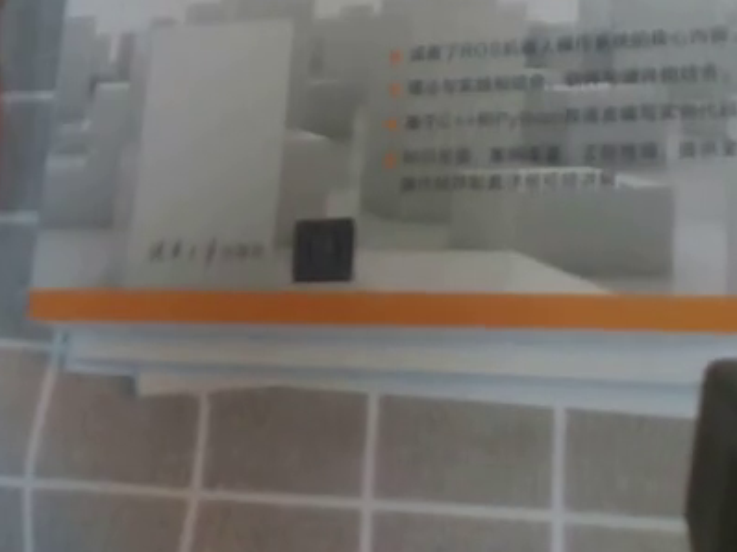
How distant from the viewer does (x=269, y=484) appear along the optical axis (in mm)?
300

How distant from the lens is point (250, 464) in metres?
0.302

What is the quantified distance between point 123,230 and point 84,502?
81 mm

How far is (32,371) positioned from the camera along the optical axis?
32.3 centimetres

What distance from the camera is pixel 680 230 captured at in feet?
0.798

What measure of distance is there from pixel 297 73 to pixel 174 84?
0.033 m

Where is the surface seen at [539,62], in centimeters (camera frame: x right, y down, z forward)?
(4.0, -5.0, 26.0)

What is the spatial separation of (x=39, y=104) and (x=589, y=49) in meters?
0.169

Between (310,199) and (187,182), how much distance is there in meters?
0.033

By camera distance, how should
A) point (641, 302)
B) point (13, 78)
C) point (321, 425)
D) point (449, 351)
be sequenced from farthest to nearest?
1. point (13, 78)
2. point (321, 425)
3. point (449, 351)
4. point (641, 302)

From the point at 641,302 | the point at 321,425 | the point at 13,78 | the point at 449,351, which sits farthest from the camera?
the point at 13,78

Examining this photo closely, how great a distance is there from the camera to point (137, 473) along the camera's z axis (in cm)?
30.9

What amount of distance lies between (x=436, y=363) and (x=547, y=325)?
0.121 feet

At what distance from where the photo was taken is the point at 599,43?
0.842 ft

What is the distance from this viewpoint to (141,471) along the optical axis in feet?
1.013

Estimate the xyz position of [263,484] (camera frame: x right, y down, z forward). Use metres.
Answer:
(-0.028, 0.056, 0.300)

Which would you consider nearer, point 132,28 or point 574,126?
point 574,126

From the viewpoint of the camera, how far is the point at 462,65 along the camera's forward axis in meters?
0.265

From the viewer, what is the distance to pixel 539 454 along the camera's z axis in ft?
0.927

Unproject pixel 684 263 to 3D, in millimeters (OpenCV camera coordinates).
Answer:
(68, -3, 242)

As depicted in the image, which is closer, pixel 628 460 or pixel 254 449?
pixel 628 460

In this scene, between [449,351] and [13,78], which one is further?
[13,78]

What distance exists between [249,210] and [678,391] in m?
0.113
